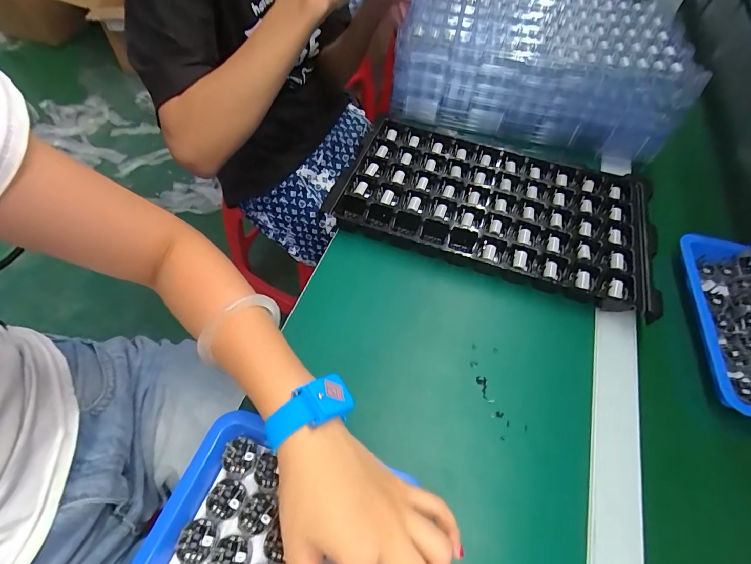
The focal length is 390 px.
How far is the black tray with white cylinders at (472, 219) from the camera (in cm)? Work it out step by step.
Endpoints: (328, 195), (662, 300)
Actual span ~ 42.7 cm
Span in pixels = sqrt((662 - 328)**2 + (300 - 195)**2) = 350 px
Distance from the camera = focal length * actual span / span in pixels = 390 * 42.7 / 350 = 47.6 cm
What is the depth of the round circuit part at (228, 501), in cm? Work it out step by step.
Endpoints: (236, 480), (215, 518)
Actual span ~ 3.2 cm
Span in pixels = sqrt((236 - 215)**2 + (518 - 480)**2) = 43 px
Distance from the camera = focal length * actual span / span in pixels = 390 * 3.2 / 43 = 29.0 cm
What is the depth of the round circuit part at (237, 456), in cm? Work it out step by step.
Endpoints: (239, 437), (239, 475)
Actual span ~ 3.0 cm
Span in pixels = 475 - 437 = 38 px
Distance from the camera = focal length * actual span / span in pixels = 390 * 3.0 / 38 = 30.8 cm
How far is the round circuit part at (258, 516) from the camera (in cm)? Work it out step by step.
Endpoints: (270, 494), (245, 532)
Actual span ~ 3.3 cm
Span in pixels = sqrt((270 - 245)**2 + (532 - 494)**2) = 45 px
Distance from the camera = focal length * actual span / span in pixels = 390 * 3.3 / 45 = 28.6 cm
